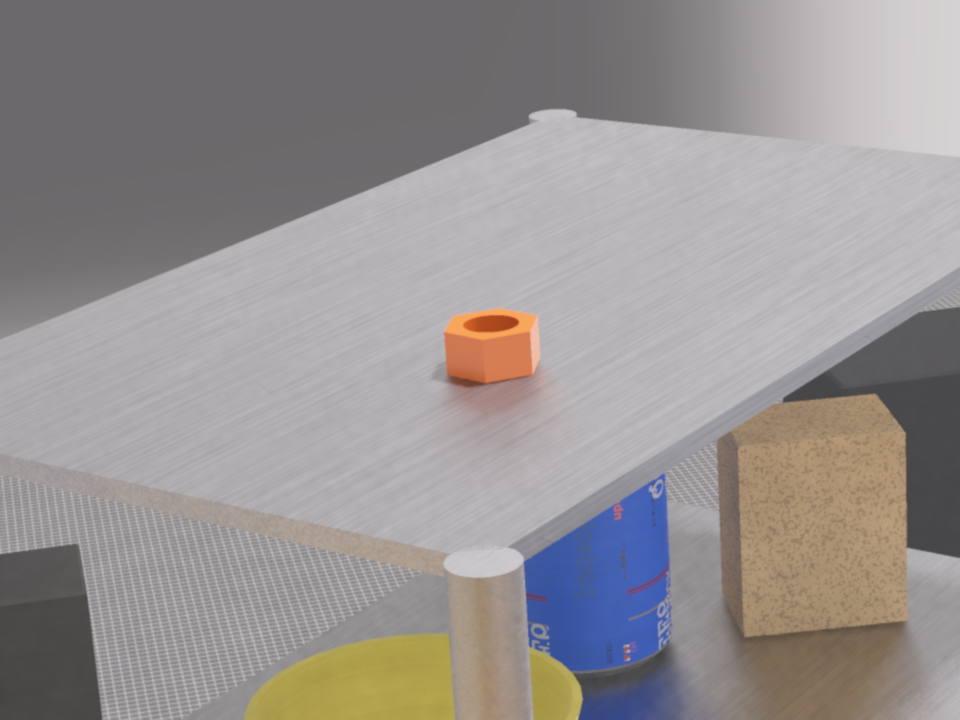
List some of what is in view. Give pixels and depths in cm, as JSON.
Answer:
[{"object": "box", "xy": [814, 517], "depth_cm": 95.2}]

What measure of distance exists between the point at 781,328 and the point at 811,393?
2781mm

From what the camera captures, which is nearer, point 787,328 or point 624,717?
point 787,328

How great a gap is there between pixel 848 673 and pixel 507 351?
240 mm

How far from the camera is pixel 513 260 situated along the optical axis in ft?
2.88

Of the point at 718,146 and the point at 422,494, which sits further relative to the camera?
the point at 718,146

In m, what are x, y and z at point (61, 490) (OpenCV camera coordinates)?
(-0.790, 0.246, 4.926)

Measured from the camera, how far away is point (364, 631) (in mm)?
992

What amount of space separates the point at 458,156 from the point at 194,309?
198 mm

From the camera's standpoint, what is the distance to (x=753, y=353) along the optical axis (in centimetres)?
77.3

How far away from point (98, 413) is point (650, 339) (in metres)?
0.17

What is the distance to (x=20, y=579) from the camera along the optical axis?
2.83 metres

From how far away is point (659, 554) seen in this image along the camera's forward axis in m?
0.94

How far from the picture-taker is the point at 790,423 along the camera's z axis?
0.96 metres

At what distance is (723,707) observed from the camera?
913 millimetres

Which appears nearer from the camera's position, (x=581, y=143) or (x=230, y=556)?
(x=581, y=143)

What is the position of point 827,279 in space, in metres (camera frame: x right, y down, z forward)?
(0.111, -0.026, 0.837)

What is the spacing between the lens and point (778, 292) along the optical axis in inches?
32.57
